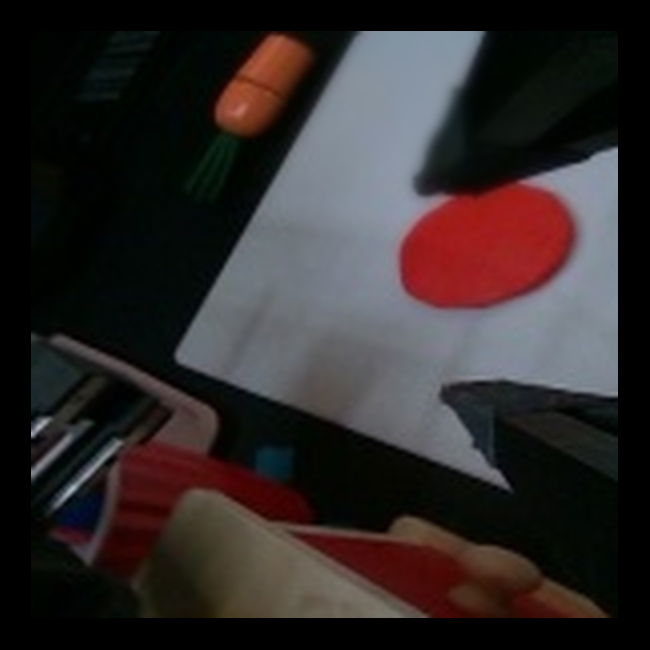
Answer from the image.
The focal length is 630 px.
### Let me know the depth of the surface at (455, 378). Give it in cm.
Looks like 30.9cm.

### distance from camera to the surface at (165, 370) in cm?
44.7cm or so.

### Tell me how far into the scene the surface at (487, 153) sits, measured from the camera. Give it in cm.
11.7cm.

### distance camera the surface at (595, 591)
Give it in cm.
Around 8.4cm.

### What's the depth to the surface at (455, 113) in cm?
Somewhere near 11.8cm.

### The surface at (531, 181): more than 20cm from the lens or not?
Yep.

